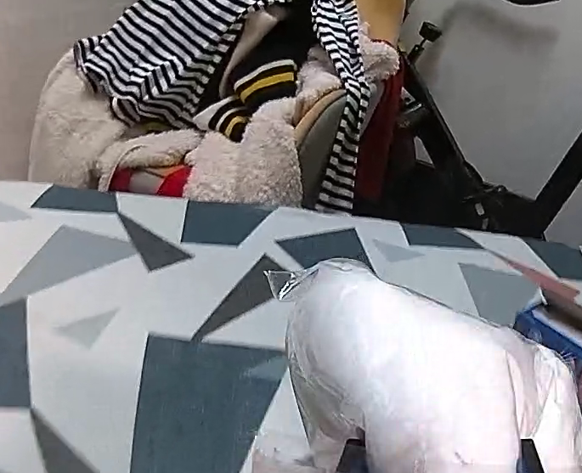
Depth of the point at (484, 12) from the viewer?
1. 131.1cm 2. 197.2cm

1

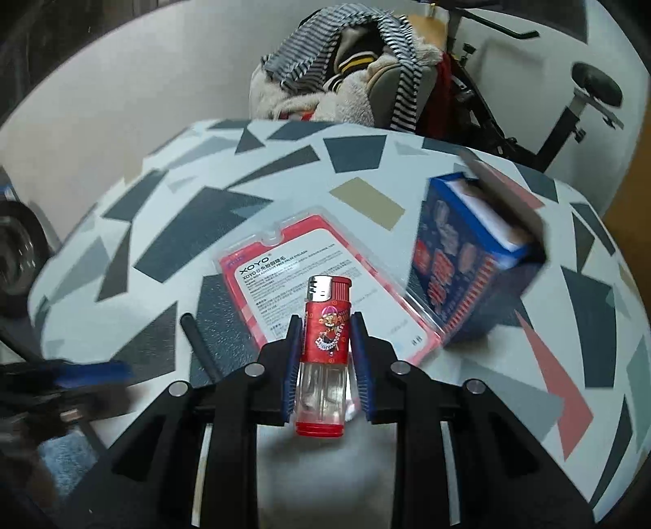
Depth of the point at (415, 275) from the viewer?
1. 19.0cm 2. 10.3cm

1

